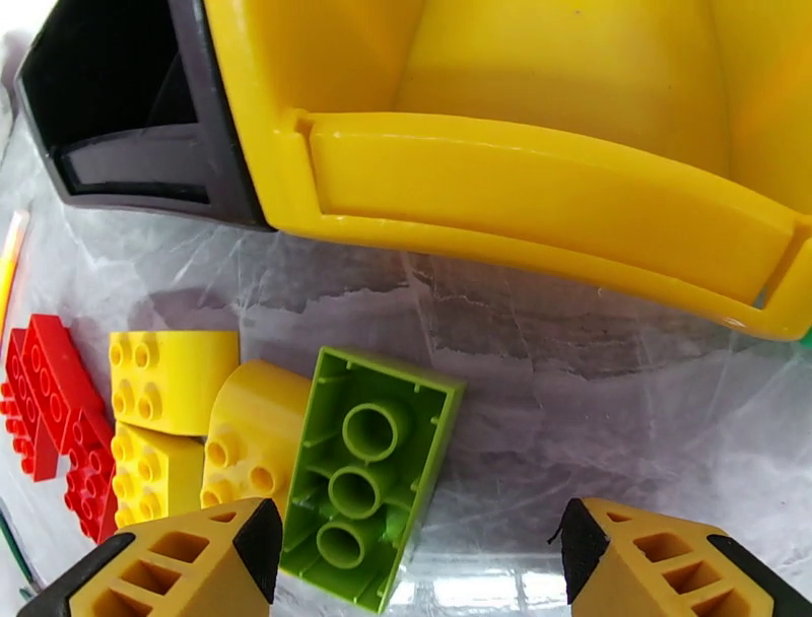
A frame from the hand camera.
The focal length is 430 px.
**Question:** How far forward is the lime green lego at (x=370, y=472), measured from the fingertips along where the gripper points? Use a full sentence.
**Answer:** Only counting the approach direction, the lime green lego at (x=370, y=472) is forward of the fingertip plane by 0.3 inches.

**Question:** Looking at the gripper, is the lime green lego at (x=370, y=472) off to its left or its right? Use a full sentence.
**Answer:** To grasp the lime green lego at (x=370, y=472), the jaws have to slide left.

